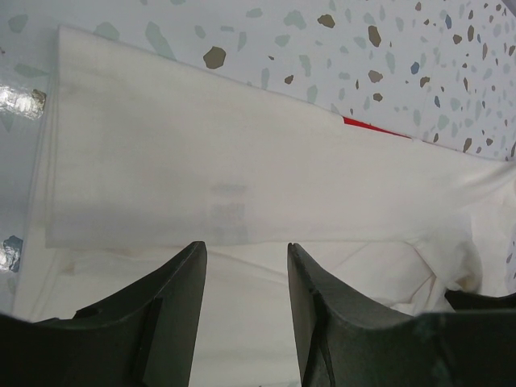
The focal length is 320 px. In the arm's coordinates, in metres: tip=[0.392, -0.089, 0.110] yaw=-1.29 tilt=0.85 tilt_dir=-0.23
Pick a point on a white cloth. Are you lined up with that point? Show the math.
White cloth: pixel (226, 157)
Spot straight below the gripper: (185, 214)
Error right in the picture ≈ 0.033 m
Error up in the picture ≈ 0.042 m
Picture right, in the arm's axes = (cos(yaw), sin(yaw)) = (cos(-1.29), sin(-1.29)) = (0.277, -0.961)
Picture up, in the arm's axes = (-sin(yaw), cos(yaw)) = (0.961, 0.277)
Move = error right × picture right + error up × picture up = 0.033 × (0.277, -0.961) + 0.042 × (0.961, 0.277) = (0.050, -0.020) m
Target = tip + move = (0.392, -0.089) + (0.050, -0.020) = (0.442, -0.109) m
Length of the move = √(0.050² + (-0.020)²) = 0.054 m
Lined up (within 0.02 m)? 0.054 ≥ 0.02, so no
